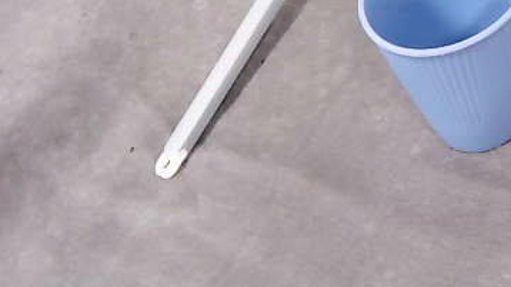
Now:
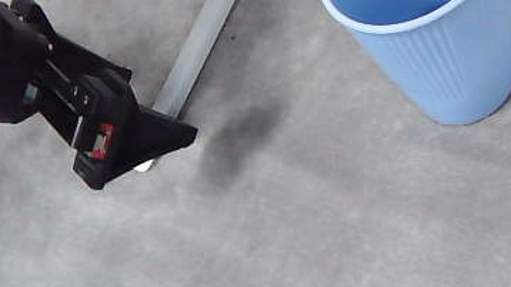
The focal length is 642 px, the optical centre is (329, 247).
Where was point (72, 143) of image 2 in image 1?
moved
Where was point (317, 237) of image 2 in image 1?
[333, 247]
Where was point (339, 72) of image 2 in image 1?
[362, 98]
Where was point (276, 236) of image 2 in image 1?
[293, 244]
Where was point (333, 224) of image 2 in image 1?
[349, 236]
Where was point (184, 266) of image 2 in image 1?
[202, 268]
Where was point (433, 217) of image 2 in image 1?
[445, 234]
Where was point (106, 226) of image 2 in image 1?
[127, 227]
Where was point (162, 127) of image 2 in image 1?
moved
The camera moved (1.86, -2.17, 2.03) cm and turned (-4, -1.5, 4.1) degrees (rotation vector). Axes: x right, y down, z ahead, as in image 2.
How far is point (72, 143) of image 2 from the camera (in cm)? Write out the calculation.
Match in image 1: it moved, so can't triangulate
Estimated depth ≈ 33.9 cm
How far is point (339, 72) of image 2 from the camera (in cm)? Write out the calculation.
Match in image 1: (362, 98)
Lens distortion: small
Corrected for the turn = (362, 98) rotated by (4, 1.5, -4.1) degrees = (367, 47)
Parallax in x = 367 - 339 = 28 px
Pixels from centre = 367 - 329 = 38 px
Depth = (focal length × move right - pixels from centre × move ahead) / parallax = (642 × 1.86 - 38 × 2.03) / 28 = (1194.12 - 77.14) / 28 = 1116.98 / 28 = 39.9 cm
